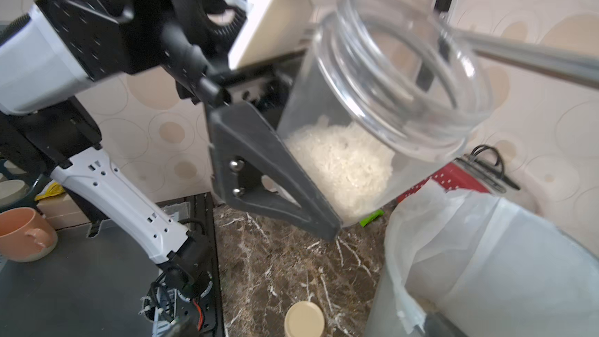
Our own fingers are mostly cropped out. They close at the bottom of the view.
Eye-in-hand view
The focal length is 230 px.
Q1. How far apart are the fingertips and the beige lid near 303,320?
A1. Estimated at 16 inches.

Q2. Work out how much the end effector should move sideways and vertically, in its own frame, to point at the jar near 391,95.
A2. Go 1 inch right and 3 inches up.

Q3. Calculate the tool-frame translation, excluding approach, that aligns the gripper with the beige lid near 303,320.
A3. It's 1 inch left and 13 inches down.

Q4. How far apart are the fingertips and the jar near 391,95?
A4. Estimated at 3 inches.

